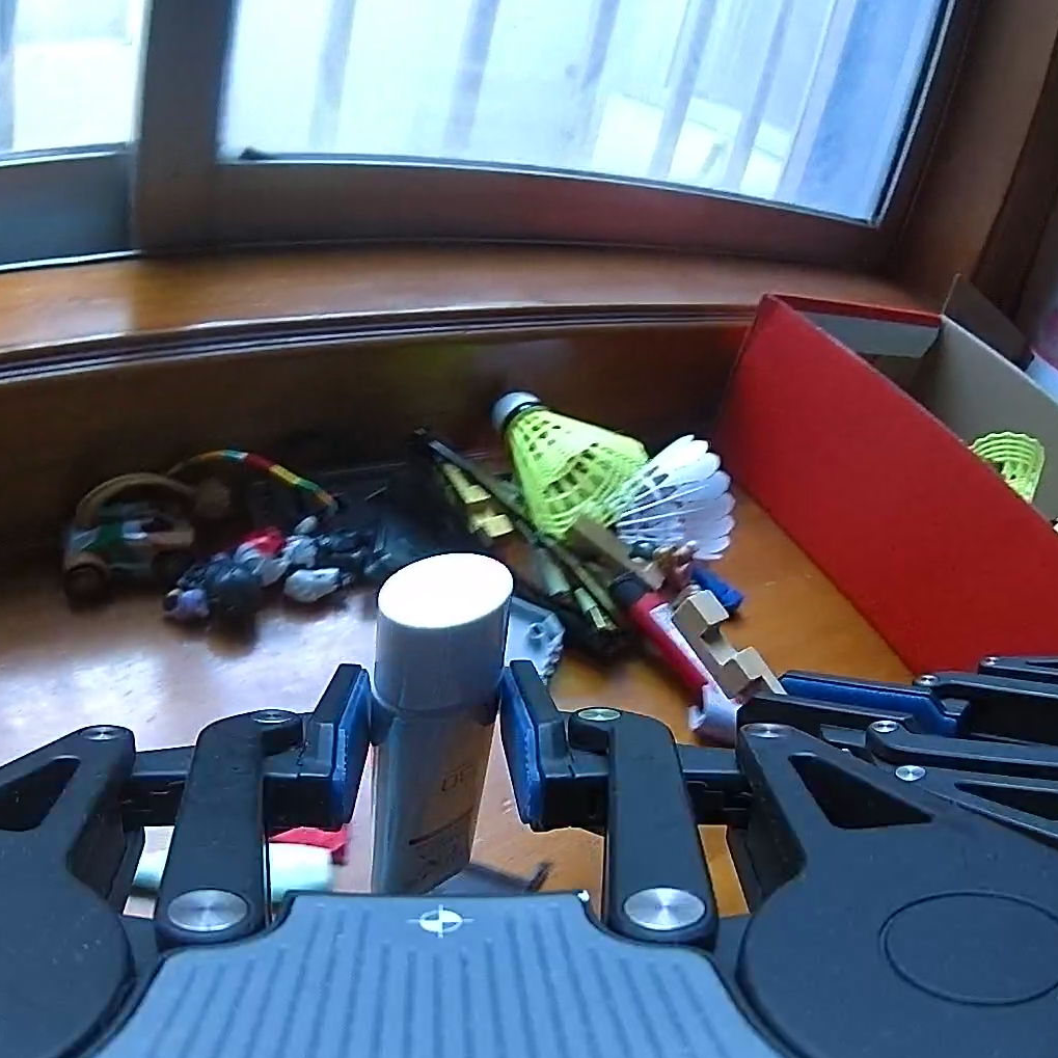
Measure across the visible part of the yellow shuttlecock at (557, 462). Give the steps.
True size ≈ 5.1 cm
Endpoints: (532, 520), (576, 419)
Apparent size = sqrt((576 - 532)^2 + (520 - 419)^2) = 110 px
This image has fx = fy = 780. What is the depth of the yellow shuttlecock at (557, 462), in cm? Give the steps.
Depth = focal length * true size / apparent size = 780 * 5.1 / 110 = 36.2 cm
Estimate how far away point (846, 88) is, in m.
0.67
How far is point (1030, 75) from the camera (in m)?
0.51
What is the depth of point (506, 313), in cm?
39.0
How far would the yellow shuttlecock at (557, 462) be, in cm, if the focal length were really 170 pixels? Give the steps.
Depth = focal length * true size / apparent size = 170 * 5.1 / 110 = 7.9 cm
